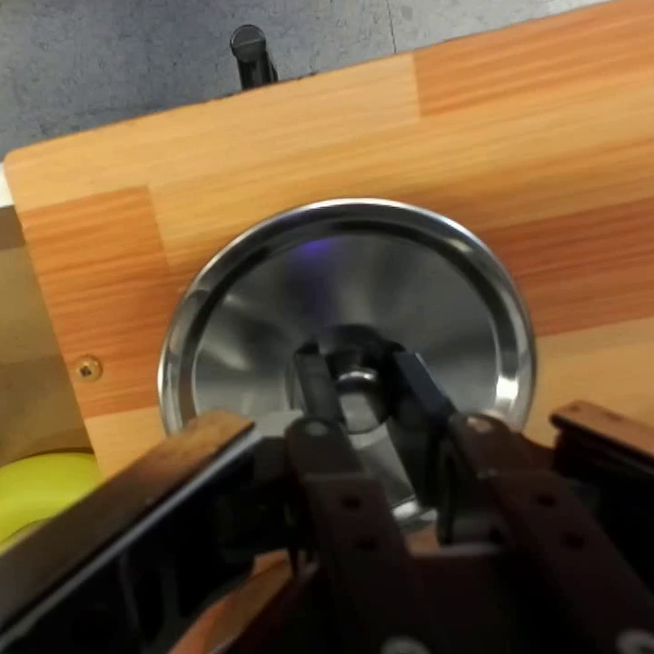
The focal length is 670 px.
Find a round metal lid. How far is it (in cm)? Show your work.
Location: (373, 264)
Edge pixels: (172, 317), (527, 311)
Size in pixels = √((527 - 172)² + (317 - 311)²) = 355 px
Physical size ≈ 9.0 cm
Depth = focal length · physical size / size in pixels = 670 · 9.0 / 355 = 17.0 cm
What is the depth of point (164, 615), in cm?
10.5
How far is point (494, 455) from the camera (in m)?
0.111
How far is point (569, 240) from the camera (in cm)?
16.8
